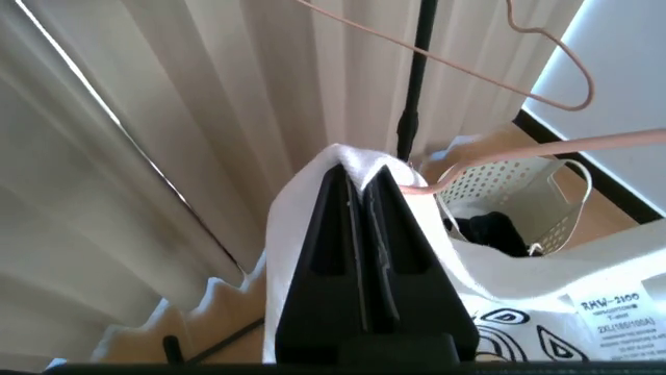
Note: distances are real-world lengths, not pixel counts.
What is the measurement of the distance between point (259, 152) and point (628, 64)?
3.877 ft

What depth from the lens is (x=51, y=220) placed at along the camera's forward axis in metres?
0.670

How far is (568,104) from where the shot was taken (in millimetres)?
1294

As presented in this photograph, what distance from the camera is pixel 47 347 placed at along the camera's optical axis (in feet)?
3.148

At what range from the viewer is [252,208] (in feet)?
3.336

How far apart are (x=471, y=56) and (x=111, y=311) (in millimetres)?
1311

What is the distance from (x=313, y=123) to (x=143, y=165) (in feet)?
1.297

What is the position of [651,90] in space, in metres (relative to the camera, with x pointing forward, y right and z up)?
(1.032, 0.996, 0.298)

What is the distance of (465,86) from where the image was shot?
1.125 meters

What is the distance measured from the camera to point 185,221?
0.872 metres

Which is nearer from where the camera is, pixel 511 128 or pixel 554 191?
pixel 554 191

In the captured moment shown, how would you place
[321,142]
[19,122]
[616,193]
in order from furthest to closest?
[616,193] > [321,142] > [19,122]

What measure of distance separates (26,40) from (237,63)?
290mm

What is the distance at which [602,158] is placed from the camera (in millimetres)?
1258

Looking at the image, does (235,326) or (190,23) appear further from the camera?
(235,326)

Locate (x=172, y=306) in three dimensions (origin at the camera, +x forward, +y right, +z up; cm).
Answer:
(121.0, -56.2, -43.0)

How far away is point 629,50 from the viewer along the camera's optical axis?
104.5cm

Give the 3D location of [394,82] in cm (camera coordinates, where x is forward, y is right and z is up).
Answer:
(88.5, 17.3, 27.3)

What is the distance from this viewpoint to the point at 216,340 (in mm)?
1138

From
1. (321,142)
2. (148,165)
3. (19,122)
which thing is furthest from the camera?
(321,142)

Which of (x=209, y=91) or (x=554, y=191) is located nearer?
(x=209, y=91)

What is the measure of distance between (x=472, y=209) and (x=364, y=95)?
2.369 ft

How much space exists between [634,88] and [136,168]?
145.0cm
